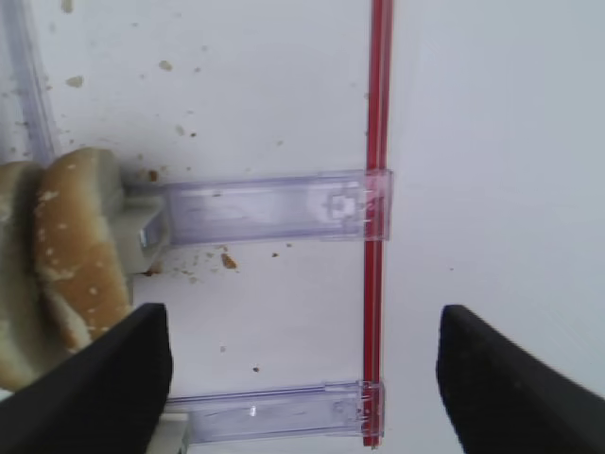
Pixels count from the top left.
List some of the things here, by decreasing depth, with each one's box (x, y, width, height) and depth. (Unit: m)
- clear plastic strip: [165, 382, 219, 63], 0.291 m
- clear plastic strip: [161, 170, 231, 76], 0.243 m
- red strip: [363, 0, 30, 447], 0.214 m
- clear plastic strip: [0, 0, 56, 166], 0.204 m
- bread slice: [34, 148, 97, 203], 0.162 m
- bread slice: [0, 162, 67, 229], 0.160 m

